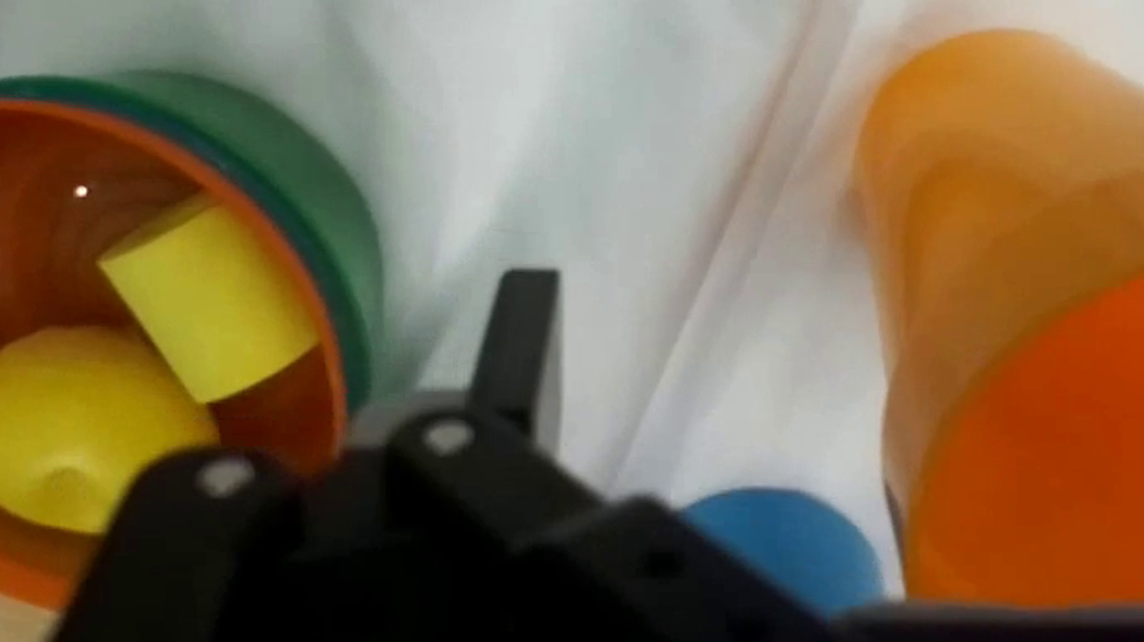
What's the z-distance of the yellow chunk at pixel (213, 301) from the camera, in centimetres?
24.5 cm, roughly.
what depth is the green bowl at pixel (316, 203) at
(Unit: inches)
I'd estimate 10.2 in.
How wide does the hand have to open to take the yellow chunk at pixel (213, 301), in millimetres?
The yellow chunk at pixel (213, 301): about 31 mm.
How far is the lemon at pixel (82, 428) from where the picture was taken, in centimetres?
It's 25.8 cm away.
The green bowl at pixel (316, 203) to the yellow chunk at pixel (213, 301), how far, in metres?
I'd say 0.030 m.
